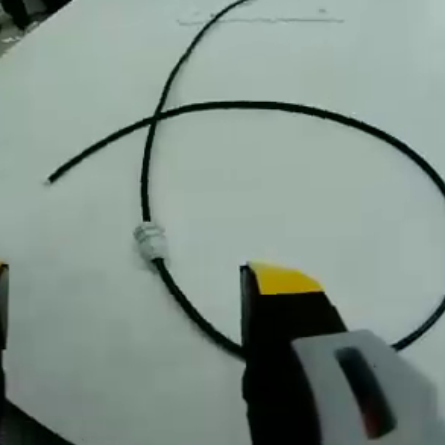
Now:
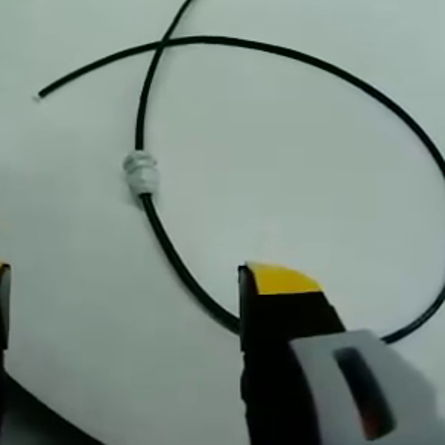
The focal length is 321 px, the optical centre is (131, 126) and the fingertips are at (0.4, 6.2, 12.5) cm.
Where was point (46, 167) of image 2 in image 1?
[60, 244]
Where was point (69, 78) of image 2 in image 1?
[74, 161]
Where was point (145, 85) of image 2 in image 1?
[144, 159]
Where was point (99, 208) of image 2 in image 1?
[114, 277]
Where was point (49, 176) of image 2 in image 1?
[63, 252]
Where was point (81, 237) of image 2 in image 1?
[99, 303]
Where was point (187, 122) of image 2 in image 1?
[188, 189]
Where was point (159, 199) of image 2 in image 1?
[171, 263]
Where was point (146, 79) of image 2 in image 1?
[145, 153]
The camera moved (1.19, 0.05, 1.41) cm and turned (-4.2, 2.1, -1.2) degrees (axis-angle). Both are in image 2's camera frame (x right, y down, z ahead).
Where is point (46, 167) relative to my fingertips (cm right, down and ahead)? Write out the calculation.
In image 1: (60, 244)
Lens distortion: too large to triangulate
Estimated depth ≈ 25.1 cm
Right of the camera ≈ -6.9 cm
Down from the camera ≈ 3.3 cm
From the fingertips = (right, down, depth) − fingertips = (-6.9, 3.3, 25.1) − (0.4, 6.2, 12.5) = (-7.3, -2.9, 12.6) cm
Between the fingers? no
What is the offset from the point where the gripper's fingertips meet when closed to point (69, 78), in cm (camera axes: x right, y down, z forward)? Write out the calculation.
In image 1: (74, 161)
Lens distortion: too large to triangulate
Estimated depth ≈ 31.9 cm
Right of the camera ≈ -6.3 cm
Down from the camera ≈ -4.9 cm
From the fingertips = (right, down, depth) − fingertips = (-6.3, -4.9, 31.9) − (0.4, 6.2, 12.5) = (-6.7, -11.1, 19.4) cm
Between the fingers? no
